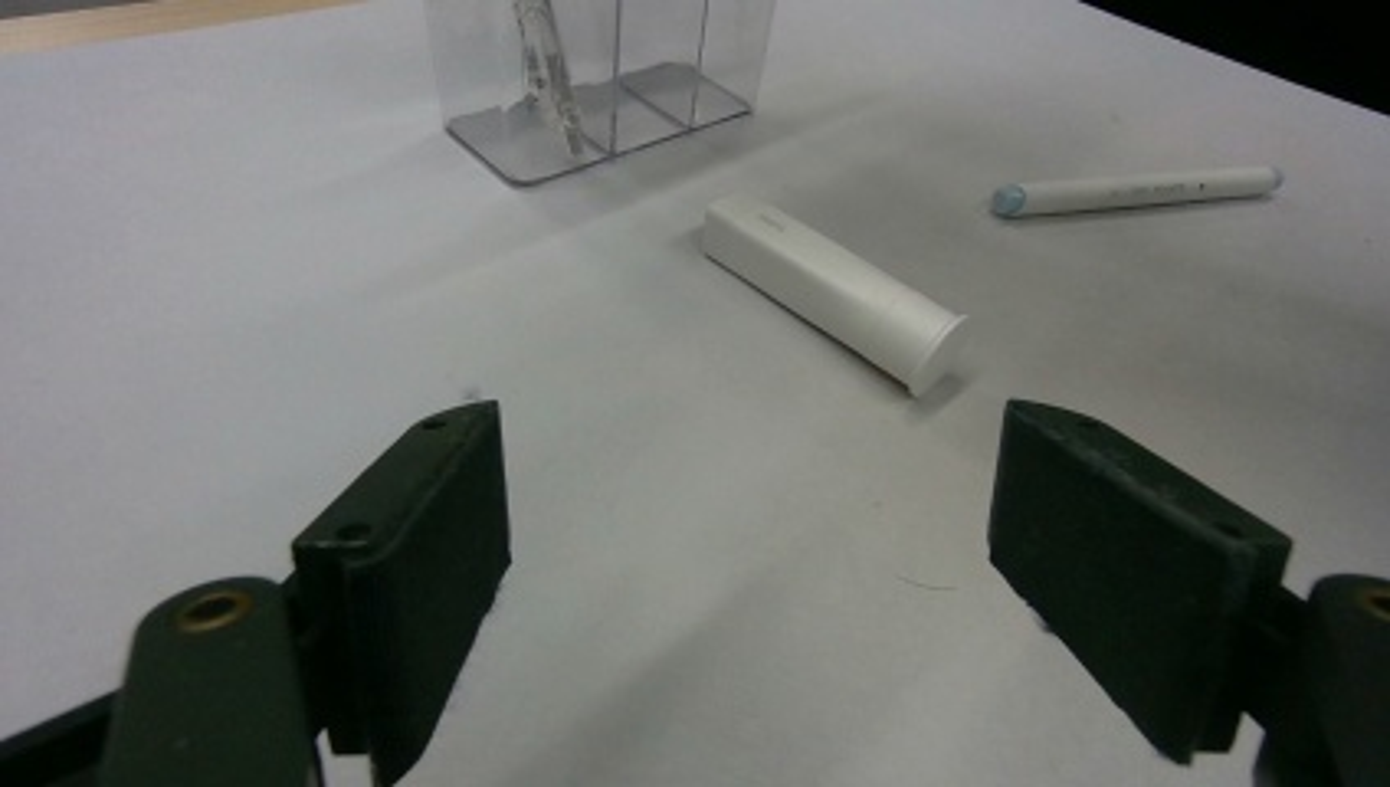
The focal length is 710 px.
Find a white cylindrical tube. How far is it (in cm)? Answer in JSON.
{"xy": [890, 322], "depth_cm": 20.3}
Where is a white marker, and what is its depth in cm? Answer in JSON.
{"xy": [1040, 198], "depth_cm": 28.2}
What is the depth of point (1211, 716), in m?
0.068
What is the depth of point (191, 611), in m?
0.062
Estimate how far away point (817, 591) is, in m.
0.165
